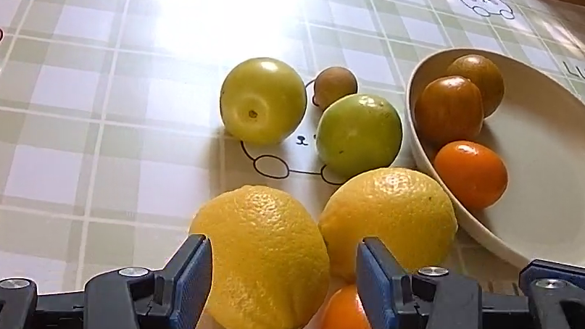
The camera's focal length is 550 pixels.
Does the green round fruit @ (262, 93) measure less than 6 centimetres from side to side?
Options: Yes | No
Yes
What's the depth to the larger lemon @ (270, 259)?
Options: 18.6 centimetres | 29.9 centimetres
18.6 centimetres
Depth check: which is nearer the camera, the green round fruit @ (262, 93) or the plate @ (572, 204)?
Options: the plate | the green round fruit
the green round fruit
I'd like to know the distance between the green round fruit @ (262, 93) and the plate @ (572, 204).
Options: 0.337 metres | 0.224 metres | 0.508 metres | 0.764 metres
0.224 metres
